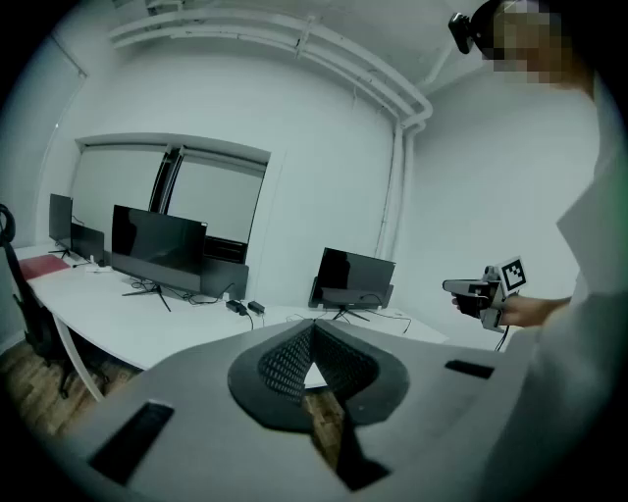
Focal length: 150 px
What's farther from the viewpoint: the spot at pixel [349, 258] or the spot at pixel [329, 235]? Use a full sentence.
Answer: Between the spot at pixel [329, 235] and the spot at pixel [349, 258], the one that lies farther from the camera is the spot at pixel [329, 235].
What's farther from the viewpoint: the spot at pixel [207, 297] or the spot at pixel [243, 221]? Use a full sentence.
Answer: Between the spot at pixel [243, 221] and the spot at pixel [207, 297], the one that lies farther from the camera is the spot at pixel [243, 221].
What's farther from the viewpoint: the spot at pixel [368, 235] or the spot at pixel [297, 175]? Use a full sentence.
Answer: Between the spot at pixel [297, 175] and the spot at pixel [368, 235], the one that lies farther from the camera is the spot at pixel [368, 235].
Let me check the distance from the spot at pixel [297, 175] to the spot at pixel [243, 221]. Use a full sentence.
Answer: Taking depth into account, the spot at pixel [297, 175] and the spot at pixel [243, 221] are 52.7 centimetres apart.
Say how far the spot at pixel [368, 235] is from the spot at pixel [329, 235]. Use a full sentence.
Answer: The spot at pixel [329, 235] lies at a distance from the spot at pixel [368, 235] of about 40.3 centimetres.
For this image, is the spot at pixel [345, 329] less than 19 centimetres away from the camera? (Y/N)
Answer: Y
Estimate the distance that separates the spot at pixel [345, 329] and the spot at pixel [207, 297]. Use a full sentence.
Answer: The distance from the spot at pixel [345, 329] to the spot at pixel [207, 297] is 100.9 centimetres.
